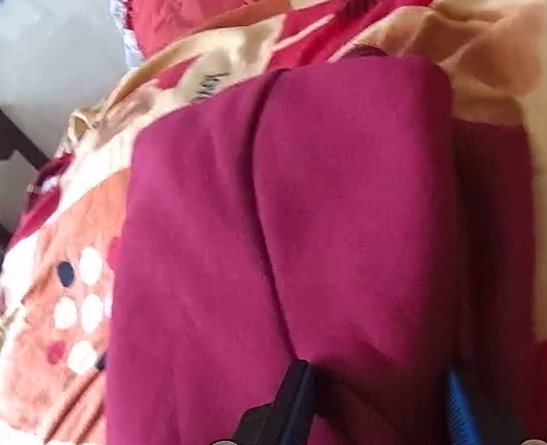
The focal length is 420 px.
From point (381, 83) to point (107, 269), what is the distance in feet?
0.90

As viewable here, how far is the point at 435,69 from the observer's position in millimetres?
135

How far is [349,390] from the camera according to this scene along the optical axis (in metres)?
0.10

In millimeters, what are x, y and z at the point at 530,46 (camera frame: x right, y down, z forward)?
(127, -97, 176)

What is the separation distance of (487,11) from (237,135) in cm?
17.2

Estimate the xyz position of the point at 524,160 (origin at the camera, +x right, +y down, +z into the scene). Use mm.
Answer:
(98, -27, 144)

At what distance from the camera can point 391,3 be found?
29.4 cm

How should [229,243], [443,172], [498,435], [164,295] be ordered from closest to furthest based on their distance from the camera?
[498,435] < [443,172] < [229,243] < [164,295]

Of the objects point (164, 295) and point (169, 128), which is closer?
point (164, 295)

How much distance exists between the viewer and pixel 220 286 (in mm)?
153

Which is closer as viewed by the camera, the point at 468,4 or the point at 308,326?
the point at 308,326

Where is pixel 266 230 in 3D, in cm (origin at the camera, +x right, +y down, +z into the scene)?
(-0.2, 0.3, 14.4)

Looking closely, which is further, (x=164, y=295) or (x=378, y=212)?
(x=164, y=295)

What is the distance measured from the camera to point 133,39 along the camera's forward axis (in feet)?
2.95

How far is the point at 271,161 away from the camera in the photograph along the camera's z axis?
6.05 inches

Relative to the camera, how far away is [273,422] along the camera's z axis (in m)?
0.09

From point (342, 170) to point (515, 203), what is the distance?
0.07 m

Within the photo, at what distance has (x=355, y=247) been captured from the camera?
0.404 feet

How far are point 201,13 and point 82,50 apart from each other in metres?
0.90

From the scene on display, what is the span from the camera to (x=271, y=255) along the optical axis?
14.0 cm

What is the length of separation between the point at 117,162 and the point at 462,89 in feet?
1.04

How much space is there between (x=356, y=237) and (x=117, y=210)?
0.27 m

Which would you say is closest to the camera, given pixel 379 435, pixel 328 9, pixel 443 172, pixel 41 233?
pixel 379 435
